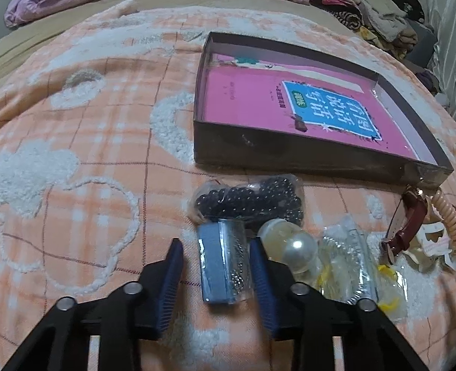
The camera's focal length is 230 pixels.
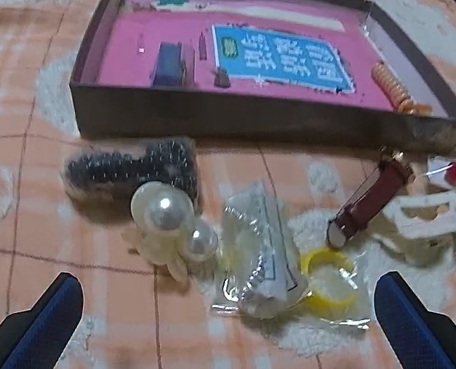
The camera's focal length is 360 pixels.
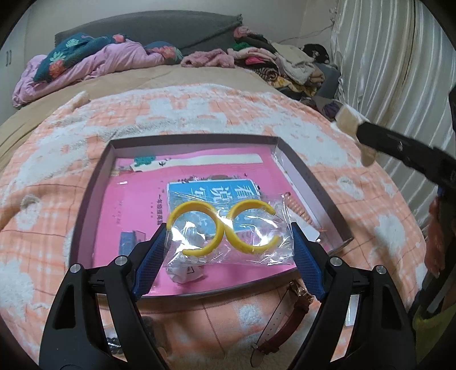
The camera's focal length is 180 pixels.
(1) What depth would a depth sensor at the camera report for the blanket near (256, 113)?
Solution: It's about 49.5cm away.
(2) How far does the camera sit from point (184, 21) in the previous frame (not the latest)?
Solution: About 32.3cm.
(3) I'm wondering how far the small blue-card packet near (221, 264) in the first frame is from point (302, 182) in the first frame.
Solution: 9.8cm
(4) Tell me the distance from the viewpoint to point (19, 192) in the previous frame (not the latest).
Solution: About 18.1cm.
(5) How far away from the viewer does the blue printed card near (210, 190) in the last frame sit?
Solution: Estimated at 23.3cm.
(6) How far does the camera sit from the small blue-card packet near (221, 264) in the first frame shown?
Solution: About 11.2cm.
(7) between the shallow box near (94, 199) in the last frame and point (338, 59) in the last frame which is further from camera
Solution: That would be point (338, 59) in the last frame.
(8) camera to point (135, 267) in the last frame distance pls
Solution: Approximately 6.6cm.
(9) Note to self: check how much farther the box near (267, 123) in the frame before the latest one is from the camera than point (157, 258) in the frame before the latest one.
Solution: by 5.9cm
